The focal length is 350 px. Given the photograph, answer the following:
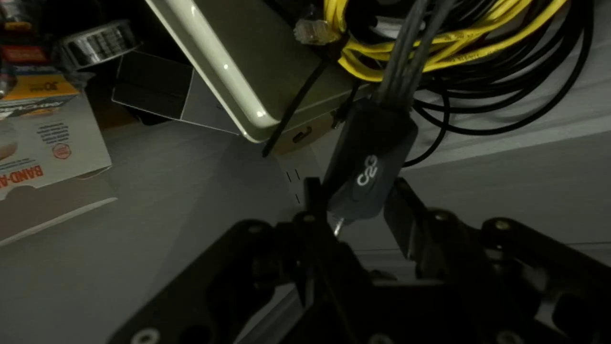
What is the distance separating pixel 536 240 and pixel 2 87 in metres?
0.29

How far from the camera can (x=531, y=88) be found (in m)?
0.34

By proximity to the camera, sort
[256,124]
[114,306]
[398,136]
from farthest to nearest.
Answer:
1. [114,306]
2. [256,124]
3. [398,136]

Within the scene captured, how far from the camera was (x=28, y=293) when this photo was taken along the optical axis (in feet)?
1.15

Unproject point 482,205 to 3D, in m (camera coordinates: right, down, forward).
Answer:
(0.215, 0.047, 0.432)

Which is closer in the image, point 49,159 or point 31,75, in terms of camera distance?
point 31,75

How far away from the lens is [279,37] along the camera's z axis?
0.25m

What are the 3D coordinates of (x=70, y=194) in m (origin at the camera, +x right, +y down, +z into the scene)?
(-0.225, 0.025, 0.330)

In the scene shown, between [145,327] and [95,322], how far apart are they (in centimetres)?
40.4

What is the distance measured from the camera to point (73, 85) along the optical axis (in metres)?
0.26

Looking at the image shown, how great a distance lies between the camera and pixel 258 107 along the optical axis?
0.20m

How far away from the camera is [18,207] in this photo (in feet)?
0.95

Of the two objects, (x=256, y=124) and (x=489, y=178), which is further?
(x=489, y=178)

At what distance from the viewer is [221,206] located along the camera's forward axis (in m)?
0.53

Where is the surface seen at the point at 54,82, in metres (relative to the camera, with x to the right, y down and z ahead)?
(-0.177, -0.059, 0.243)

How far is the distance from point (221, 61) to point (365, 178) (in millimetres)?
105

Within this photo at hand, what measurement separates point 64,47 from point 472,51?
308mm

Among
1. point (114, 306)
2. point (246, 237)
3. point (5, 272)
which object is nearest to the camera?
point (246, 237)

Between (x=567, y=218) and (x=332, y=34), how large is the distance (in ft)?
1.17

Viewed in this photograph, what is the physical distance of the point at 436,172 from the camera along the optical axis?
44.0 cm

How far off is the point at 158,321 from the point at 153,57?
0.873 ft

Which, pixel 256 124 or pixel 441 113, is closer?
pixel 256 124

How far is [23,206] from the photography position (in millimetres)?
294
